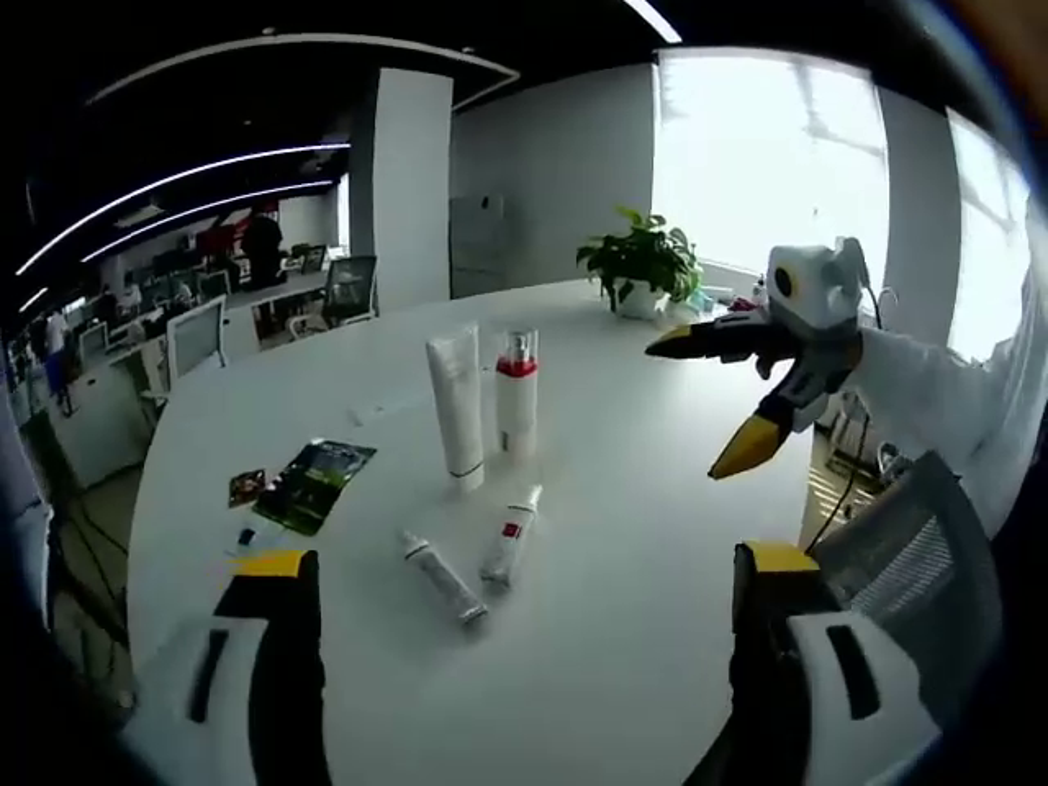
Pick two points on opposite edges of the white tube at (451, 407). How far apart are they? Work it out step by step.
Real size ≈ 4.4 cm
Opposite edges: (435, 408), (480, 406)
Size in the image = √((480 − 435)² + (408 − 406)²) = 45 px
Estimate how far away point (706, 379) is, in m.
0.65
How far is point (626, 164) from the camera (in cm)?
219.6
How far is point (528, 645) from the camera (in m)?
0.21
